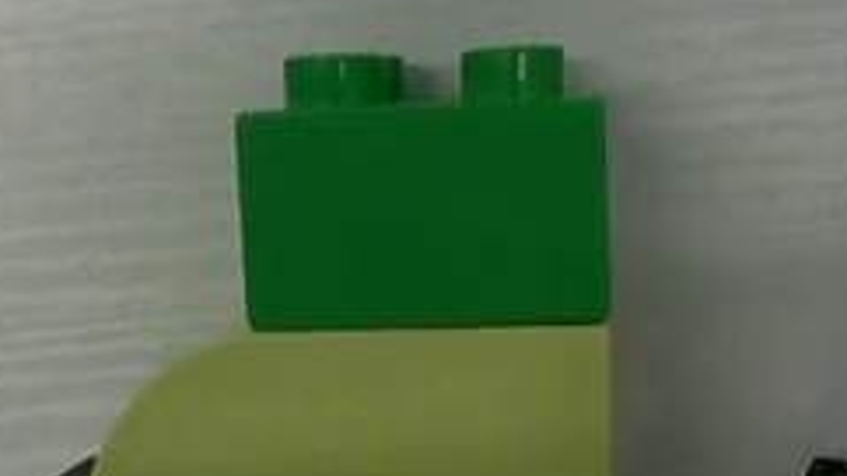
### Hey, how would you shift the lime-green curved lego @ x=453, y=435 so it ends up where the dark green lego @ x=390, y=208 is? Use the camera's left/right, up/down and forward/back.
0.5 cm to the left, 2.0 cm up and 0.2 cm back

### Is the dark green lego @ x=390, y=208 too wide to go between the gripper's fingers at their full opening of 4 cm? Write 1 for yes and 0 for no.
0

